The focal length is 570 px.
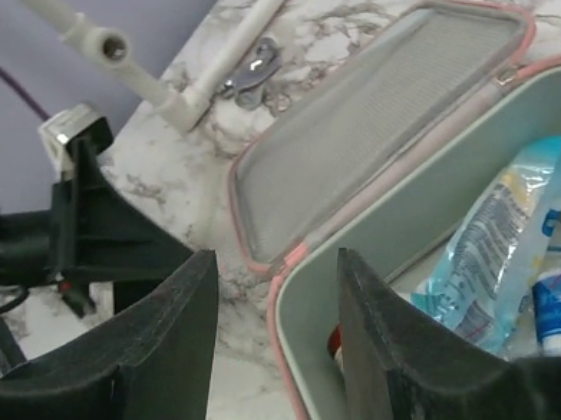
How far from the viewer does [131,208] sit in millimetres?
382

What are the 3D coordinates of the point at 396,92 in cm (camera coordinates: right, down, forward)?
(8.7, -8.8, 41.6)

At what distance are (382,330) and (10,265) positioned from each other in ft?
1.20

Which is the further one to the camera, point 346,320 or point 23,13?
point 23,13

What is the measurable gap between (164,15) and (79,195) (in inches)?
19.69

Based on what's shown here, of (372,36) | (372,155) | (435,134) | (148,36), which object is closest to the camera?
(435,134)

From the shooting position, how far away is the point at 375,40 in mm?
529

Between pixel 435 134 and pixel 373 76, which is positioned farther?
pixel 373 76

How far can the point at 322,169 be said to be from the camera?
0.41 m

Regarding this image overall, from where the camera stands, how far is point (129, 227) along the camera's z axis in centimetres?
38.0

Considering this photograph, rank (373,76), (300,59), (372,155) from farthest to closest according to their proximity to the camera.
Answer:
1. (300,59)
2. (373,76)
3. (372,155)

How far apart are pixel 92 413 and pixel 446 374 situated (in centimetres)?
4.2

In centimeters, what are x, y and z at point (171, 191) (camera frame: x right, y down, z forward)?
(-11.9, -2.1, 62.4)

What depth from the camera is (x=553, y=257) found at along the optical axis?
30.3 centimetres

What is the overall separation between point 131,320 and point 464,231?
0.907 ft

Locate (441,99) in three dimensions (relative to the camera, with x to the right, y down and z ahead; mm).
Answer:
(101, -70, 349)

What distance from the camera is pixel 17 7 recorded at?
68.4 centimetres

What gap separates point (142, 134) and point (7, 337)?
28.9cm

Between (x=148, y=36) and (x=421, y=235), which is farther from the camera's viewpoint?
(x=148, y=36)

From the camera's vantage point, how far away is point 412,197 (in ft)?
1.16

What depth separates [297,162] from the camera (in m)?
0.46

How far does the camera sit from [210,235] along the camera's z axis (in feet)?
1.81

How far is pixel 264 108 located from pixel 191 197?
4.81 inches
